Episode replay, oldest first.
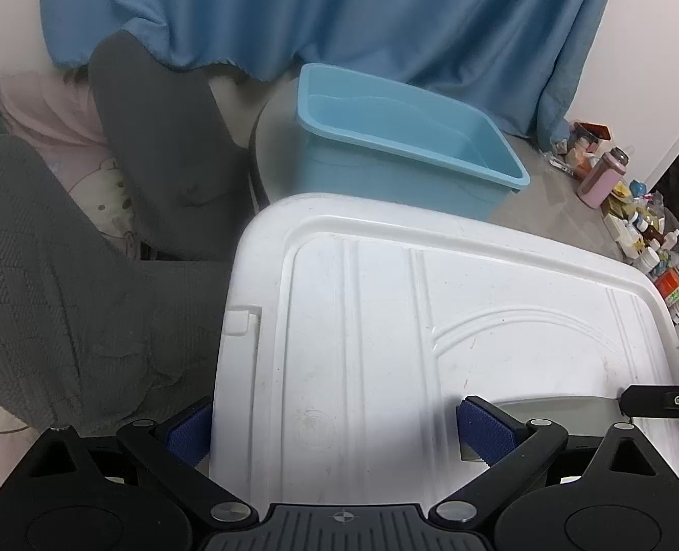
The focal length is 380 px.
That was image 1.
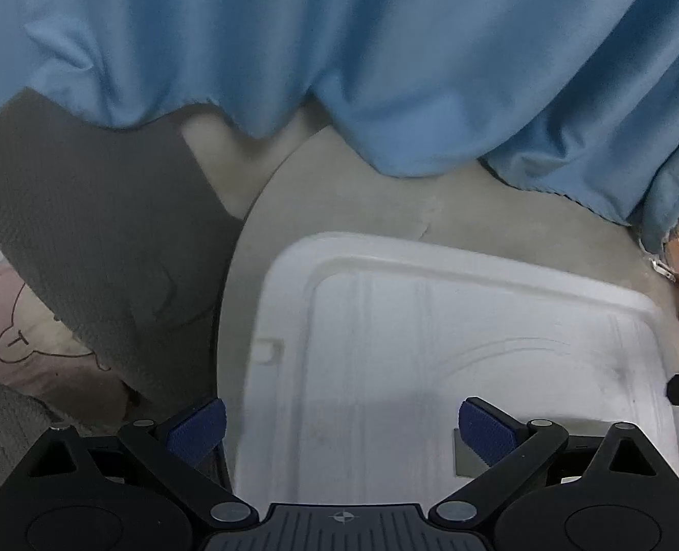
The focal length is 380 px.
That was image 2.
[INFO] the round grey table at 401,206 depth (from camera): 537 mm
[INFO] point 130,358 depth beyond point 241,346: 226 mm
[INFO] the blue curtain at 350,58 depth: 568 mm
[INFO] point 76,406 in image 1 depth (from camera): 534 mm
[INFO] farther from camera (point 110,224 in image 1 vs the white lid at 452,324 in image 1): Point 110,224 in image 1
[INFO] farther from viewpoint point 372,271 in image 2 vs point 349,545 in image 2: Point 372,271 in image 2
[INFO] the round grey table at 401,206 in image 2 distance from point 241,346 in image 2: 299 mm
